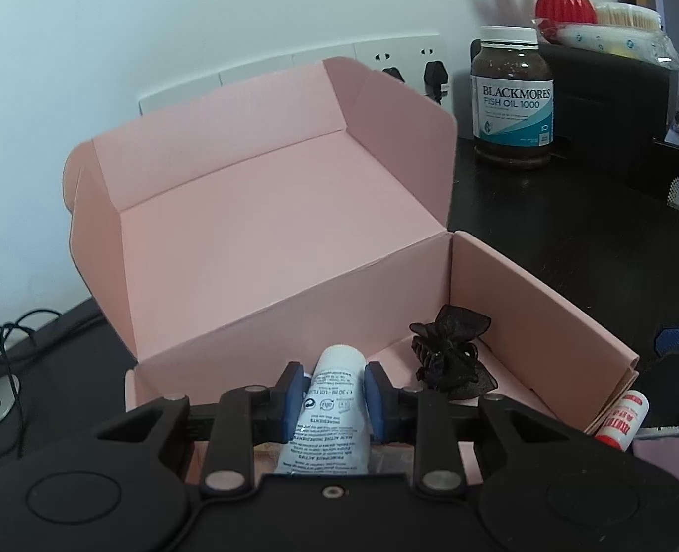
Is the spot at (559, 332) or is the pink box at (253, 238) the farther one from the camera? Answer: The pink box at (253, 238), by depth.
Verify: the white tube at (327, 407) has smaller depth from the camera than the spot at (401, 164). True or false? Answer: true
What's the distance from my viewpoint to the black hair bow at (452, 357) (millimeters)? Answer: Roughly 154 millimeters from the viewpoint.
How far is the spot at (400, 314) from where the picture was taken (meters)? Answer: It's 0.193 meters away.
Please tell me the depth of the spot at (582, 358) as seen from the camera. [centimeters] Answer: Estimated at 12.1 centimeters.
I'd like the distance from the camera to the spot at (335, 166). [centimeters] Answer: 21.5 centimeters.
